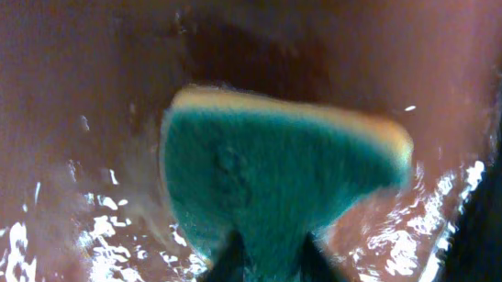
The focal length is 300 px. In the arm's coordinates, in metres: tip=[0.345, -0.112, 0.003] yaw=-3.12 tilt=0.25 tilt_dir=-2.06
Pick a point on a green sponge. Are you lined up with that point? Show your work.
Green sponge: pixel (279, 168)
Where the gripper would land: (269, 247)
Error right in the image ≈ 0.002 m
Error up in the image ≈ 0.030 m
Image right, in the arm's axes = (cos(yaw), sin(yaw)) = (cos(-3.12), sin(-3.12)) = (-1.000, -0.022)
Image up, in the arm's axes = (-sin(yaw), cos(yaw)) = (0.022, -1.000)
Move = error right * image right + error up * image up = 0.002 * (-1.000, -0.022) + 0.030 * (0.022, -1.000) = (-0.001, -0.030) m
Goal = tip + move = (0.345, -0.112) + (-0.001, -0.030) = (0.344, -0.142) m
Distance to move = sqrt((-0.001)^2 + (-0.030)^2) = 0.030 m
Lined up (within 0.02 m)? 0.030 >= 0.02, so no
